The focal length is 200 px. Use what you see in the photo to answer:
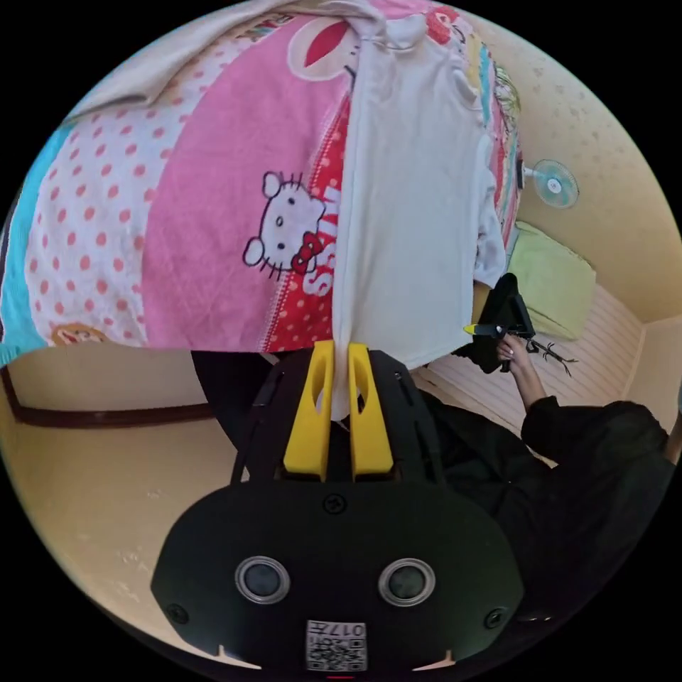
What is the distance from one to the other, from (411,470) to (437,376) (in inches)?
112.43

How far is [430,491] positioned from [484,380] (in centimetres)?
274.0

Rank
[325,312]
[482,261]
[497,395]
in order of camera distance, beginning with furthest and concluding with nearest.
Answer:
[497,395] → [482,261] → [325,312]

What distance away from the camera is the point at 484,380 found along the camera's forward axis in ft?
6.977

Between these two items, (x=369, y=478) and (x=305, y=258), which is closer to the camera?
(x=369, y=478)

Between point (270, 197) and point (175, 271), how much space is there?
0.285ft

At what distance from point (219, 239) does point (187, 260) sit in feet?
0.085

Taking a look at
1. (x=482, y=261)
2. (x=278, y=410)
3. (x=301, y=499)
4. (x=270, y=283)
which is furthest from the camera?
(x=482, y=261)

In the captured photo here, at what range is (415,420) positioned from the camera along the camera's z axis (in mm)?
76

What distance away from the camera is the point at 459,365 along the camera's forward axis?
2.398 metres

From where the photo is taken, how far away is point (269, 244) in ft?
0.450

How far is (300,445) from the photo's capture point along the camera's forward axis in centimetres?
6.7

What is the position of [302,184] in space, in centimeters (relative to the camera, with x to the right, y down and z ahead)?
(-3.4, -13.5, 12.9)

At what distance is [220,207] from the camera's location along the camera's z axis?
0.098m

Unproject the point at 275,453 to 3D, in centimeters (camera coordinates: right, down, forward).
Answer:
(-2.5, 3.8, 6.4)

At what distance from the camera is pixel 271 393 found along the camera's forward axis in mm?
86

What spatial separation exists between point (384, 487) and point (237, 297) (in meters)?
0.159

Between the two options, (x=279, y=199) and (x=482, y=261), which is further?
(x=482, y=261)

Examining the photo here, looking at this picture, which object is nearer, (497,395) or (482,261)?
(482,261)

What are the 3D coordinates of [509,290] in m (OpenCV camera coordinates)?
(0.591, -0.206, 0.549)

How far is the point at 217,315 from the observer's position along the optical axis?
0.467 feet

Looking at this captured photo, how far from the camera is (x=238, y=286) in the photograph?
139 mm

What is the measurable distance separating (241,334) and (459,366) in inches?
108.71
